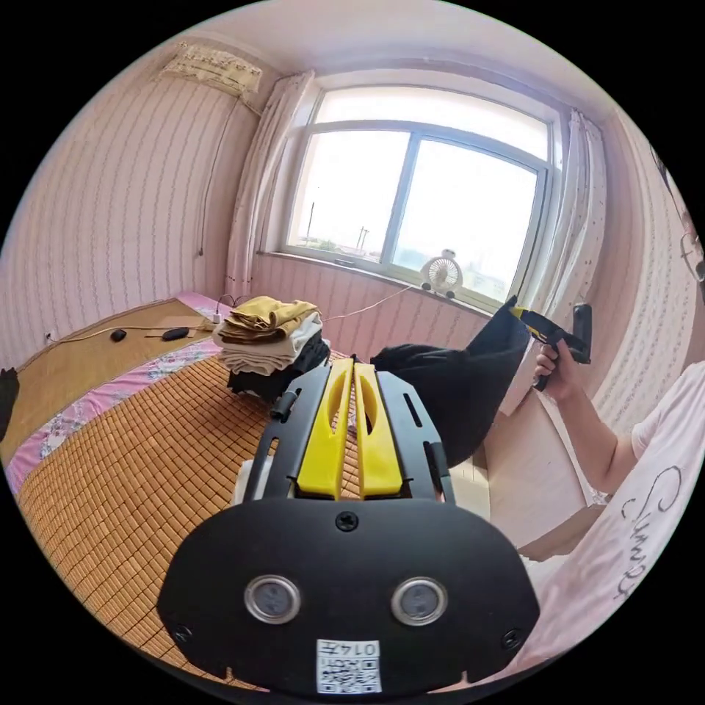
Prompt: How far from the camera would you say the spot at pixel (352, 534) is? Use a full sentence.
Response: The camera is separated from the spot at pixel (352, 534) by 4.3 centimetres.

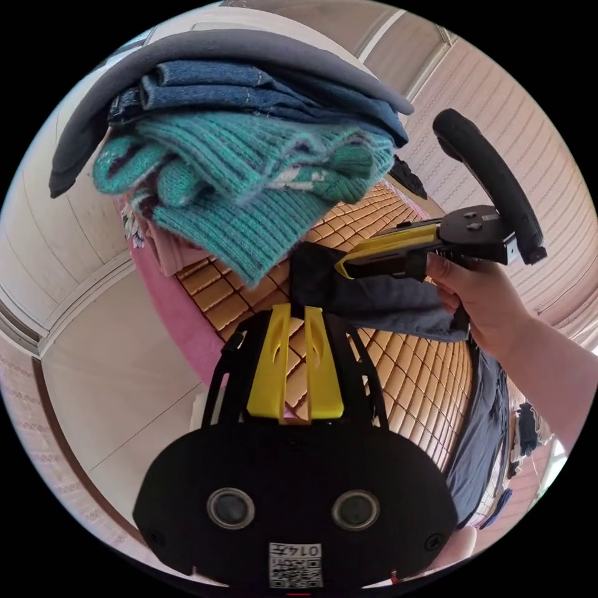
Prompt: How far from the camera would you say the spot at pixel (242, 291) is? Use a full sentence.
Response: The camera is separated from the spot at pixel (242, 291) by 20.4 centimetres.

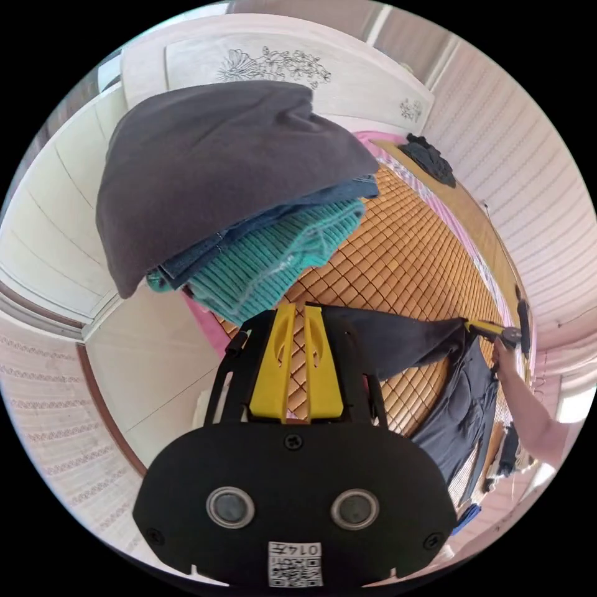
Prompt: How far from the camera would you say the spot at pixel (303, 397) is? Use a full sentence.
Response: The camera is separated from the spot at pixel (303, 397) by 30.9 centimetres.

